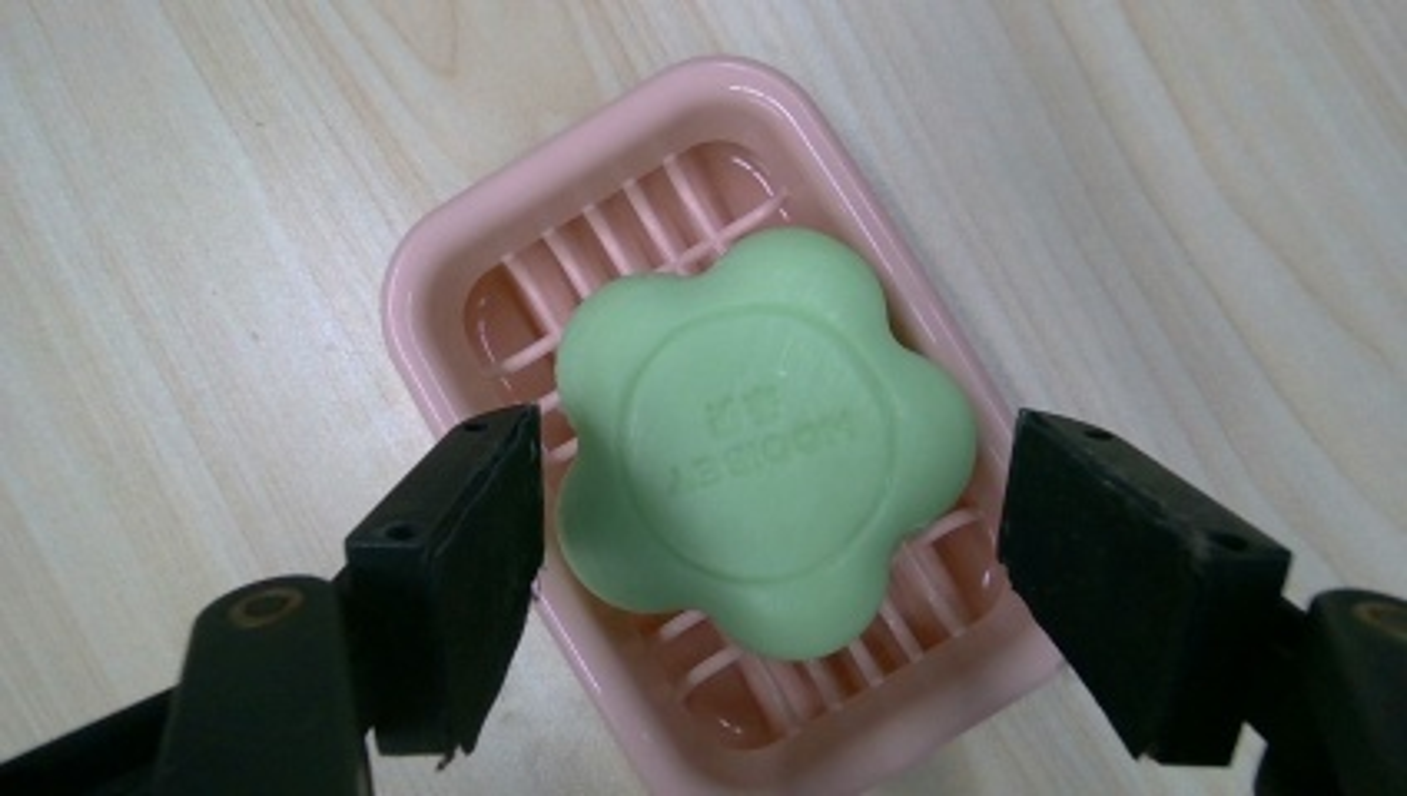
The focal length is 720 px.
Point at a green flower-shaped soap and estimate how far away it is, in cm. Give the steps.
Position in the image: (764, 436)
Endpoints: (626, 608), (864, 265)
Apparent size = sqrt((864 - 626)**2 + (608 - 265)**2) = 417 px
Actual size ~ 6.1 cm
Distance from the camera = focal length * actual size / apparent size = 720 * 6.1 / 417 = 10.5 cm
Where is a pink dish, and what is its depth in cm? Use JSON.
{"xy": [436, 263], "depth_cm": 12.3}
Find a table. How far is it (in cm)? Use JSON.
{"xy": [200, 200], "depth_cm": 15.9}
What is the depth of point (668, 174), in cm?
13.1
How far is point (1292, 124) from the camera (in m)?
0.150
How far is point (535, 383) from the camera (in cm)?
13.9
